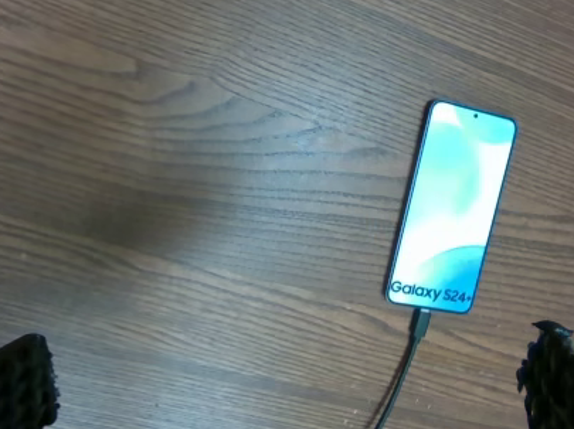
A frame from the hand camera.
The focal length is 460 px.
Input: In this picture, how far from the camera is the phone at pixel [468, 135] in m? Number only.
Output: 0.341
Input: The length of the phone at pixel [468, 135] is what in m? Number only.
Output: 0.155
